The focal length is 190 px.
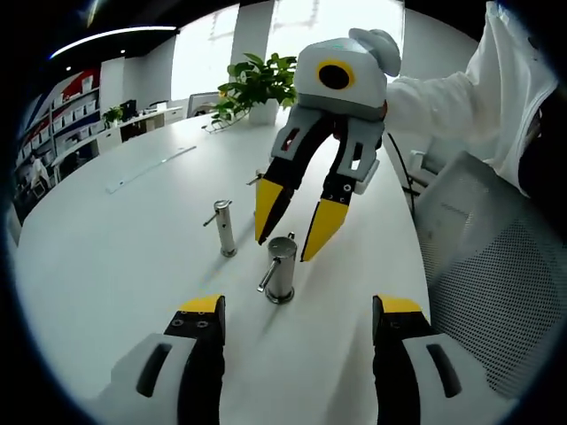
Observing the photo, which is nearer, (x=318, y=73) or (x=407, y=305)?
(x=407, y=305)

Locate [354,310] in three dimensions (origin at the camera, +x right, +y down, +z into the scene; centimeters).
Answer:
(5.5, 8.9, 15.5)

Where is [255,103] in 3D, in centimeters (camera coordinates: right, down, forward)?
(-17.7, -49.4, 69.7)

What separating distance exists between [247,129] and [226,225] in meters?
0.64

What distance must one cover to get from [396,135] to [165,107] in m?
4.02

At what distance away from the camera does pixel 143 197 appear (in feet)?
0.84

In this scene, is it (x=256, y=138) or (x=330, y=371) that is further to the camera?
(x=256, y=138)

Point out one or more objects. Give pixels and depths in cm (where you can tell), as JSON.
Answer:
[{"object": "mesh chair", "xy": [496, 265]}, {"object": "potted plant", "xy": [258, 83], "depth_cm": 64.7}, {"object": "long flat strip", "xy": [150, 168], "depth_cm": 34.7}]

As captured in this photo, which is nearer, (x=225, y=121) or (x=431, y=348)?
(x=431, y=348)

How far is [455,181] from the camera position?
229 millimetres

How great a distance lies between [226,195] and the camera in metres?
0.28

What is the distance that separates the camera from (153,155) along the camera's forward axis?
16.58 inches

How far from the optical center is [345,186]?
135 millimetres

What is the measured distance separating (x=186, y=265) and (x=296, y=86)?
0.668 feet

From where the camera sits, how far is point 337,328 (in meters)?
0.14

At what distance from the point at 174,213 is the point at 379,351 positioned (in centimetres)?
28.2

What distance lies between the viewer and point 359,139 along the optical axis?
5.54 inches

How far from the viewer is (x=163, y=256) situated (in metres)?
0.17
